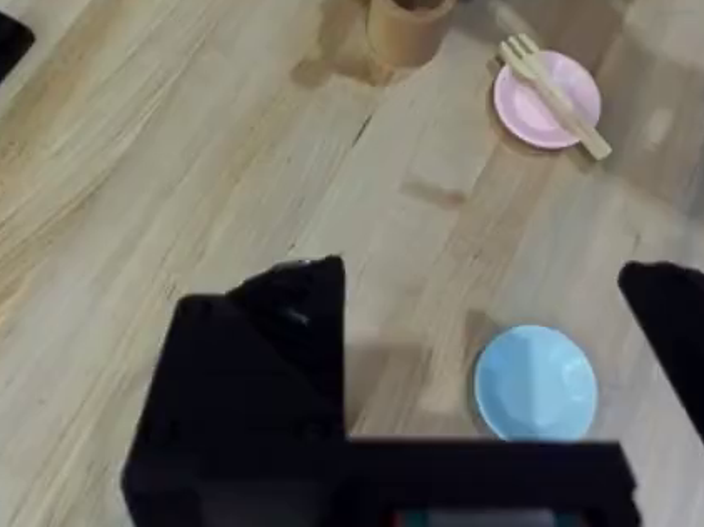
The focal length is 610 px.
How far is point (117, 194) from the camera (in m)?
0.419
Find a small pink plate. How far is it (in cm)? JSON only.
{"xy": [528, 119], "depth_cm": 44.8}
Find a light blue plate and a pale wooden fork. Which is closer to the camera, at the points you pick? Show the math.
Light blue plate: pixel (536, 379), depth ≈ 39.6 cm
Pale wooden fork: pixel (521, 50), depth ≈ 45.2 cm
Compare the depths: 39.6 < 45.2
Closer to the camera: light blue plate
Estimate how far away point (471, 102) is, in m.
0.455
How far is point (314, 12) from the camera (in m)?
0.469
